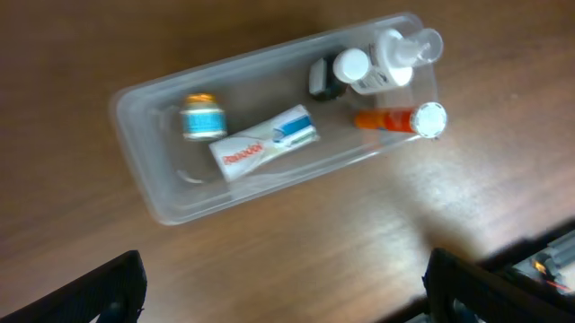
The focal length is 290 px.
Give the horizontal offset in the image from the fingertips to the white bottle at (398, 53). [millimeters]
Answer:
right 107 mm
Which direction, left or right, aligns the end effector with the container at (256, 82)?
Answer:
left
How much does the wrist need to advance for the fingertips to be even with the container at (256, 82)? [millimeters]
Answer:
306 mm
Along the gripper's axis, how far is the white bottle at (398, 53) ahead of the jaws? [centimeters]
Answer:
22.8 cm
